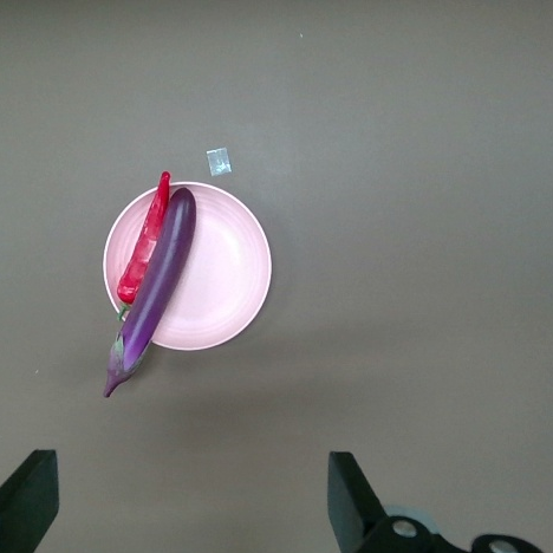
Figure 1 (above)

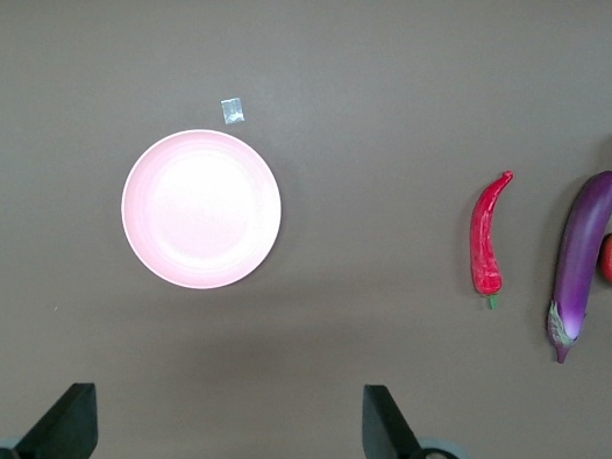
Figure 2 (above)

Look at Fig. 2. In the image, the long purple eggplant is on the right.
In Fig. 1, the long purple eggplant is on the left.
